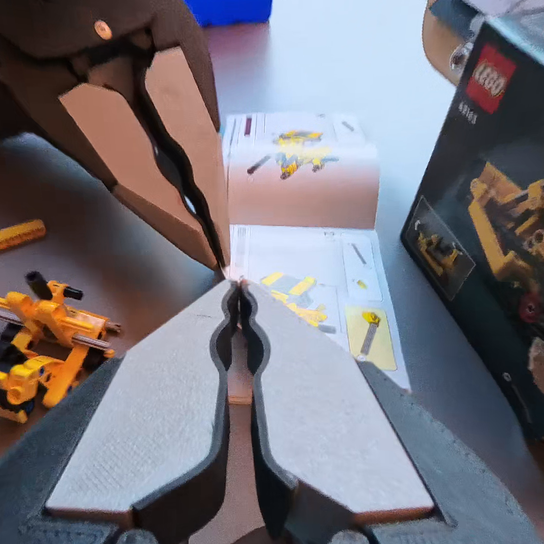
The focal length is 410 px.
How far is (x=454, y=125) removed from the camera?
0.21 metres

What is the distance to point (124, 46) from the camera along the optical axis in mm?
196

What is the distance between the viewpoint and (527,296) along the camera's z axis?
18.5cm

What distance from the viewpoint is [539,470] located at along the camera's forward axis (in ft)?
0.61

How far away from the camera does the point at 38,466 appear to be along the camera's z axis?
0.06 metres

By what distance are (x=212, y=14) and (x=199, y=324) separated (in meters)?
0.42

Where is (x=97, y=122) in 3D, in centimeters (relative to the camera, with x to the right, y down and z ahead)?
(-7.8, -6.3, 18.2)

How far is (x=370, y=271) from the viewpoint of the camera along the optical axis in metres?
0.25

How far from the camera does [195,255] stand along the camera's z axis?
20.7 centimetres

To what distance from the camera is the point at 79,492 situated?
0.196 feet

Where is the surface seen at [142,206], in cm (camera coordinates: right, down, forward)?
(-6.2, -2.8, 19.1)

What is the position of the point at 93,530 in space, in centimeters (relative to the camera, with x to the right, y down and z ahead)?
(-2.7, 3.9, 5.5)

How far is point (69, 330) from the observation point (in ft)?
0.64
